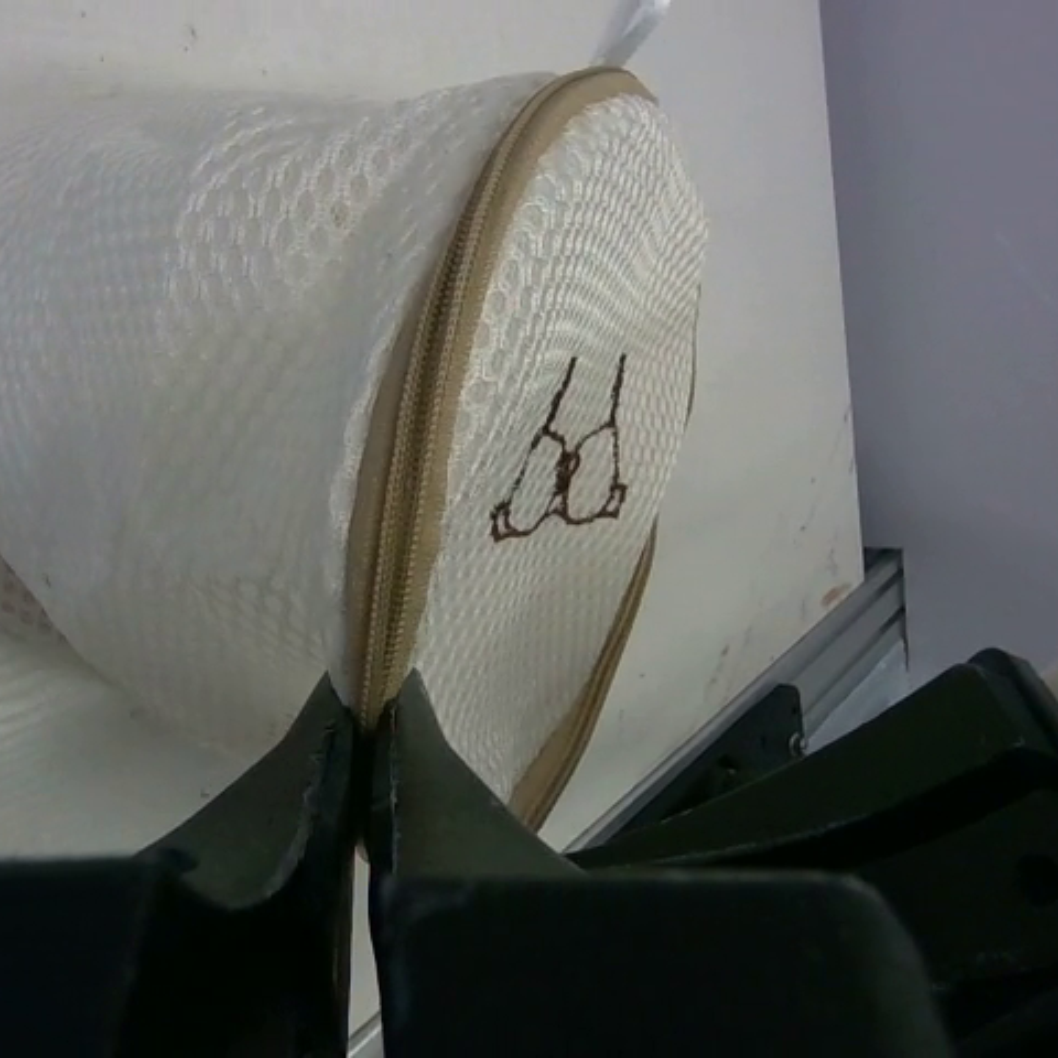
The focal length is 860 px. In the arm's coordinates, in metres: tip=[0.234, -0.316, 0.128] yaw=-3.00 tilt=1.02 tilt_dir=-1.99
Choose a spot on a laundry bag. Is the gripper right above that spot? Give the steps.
Laundry bag: pixel (272, 391)
Spot straight below the gripper: (113, 611)
Error right in the image: about -0.023 m (measured parallel to the ground, though from here the point appears right of the landing spot)
Error up in the image: about 0.048 m
Image right, in the arm's axes = (cos(yaw), sin(yaw)) = (cos(-3.00), sin(-3.00)) = (-0.990, -0.141)
Image up, in the arm's axes = (-sin(yaw), cos(yaw)) = (0.141, -0.990)
Move = error right * image right + error up * image up = -0.023 * (-0.990, -0.141) + 0.048 * (0.141, -0.990) = (0.030, -0.044) m
Goal = tip + move = (0.234, -0.316) + (0.030, -0.044) = (0.264, -0.360) m
Length of the move = sqrt(0.030^2 + (-0.044)^2) = 0.053 m
Lined up (within 0.02 m)? 0.053 >= 0.02, so no
